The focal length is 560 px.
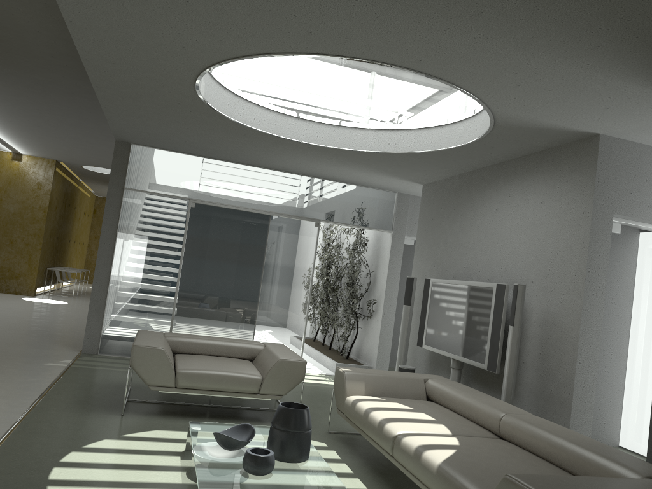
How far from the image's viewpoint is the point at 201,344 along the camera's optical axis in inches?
214

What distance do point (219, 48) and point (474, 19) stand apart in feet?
5.50

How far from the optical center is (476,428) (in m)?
3.89

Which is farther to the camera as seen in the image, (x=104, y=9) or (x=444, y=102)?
(x=444, y=102)

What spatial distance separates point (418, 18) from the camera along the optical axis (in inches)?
115

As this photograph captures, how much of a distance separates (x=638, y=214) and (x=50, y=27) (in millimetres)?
5434

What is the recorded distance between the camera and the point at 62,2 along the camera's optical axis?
3318 millimetres

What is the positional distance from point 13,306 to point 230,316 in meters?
5.85

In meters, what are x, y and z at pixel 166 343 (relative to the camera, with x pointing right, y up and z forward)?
(-1.44, -0.90, 5.11)

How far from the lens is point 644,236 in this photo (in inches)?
184

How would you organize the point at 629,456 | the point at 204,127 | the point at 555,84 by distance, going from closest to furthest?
the point at 629,456 < the point at 555,84 < the point at 204,127

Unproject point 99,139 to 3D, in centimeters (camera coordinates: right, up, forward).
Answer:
(-416, 192, 1038)

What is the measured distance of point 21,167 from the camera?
525 inches

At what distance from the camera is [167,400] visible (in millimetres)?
5207

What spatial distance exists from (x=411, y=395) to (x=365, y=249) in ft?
12.6

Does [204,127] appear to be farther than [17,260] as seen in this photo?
No

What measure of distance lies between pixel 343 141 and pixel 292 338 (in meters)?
3.00

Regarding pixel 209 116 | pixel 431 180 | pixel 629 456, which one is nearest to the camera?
pixel 629 456

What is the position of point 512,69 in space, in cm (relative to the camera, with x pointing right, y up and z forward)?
(113, 106, 341)

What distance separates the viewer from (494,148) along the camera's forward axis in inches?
205

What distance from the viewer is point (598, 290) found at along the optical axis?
14.2ft

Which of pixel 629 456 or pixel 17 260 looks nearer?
pixel 629 456

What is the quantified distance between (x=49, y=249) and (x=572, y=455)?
46.4ft
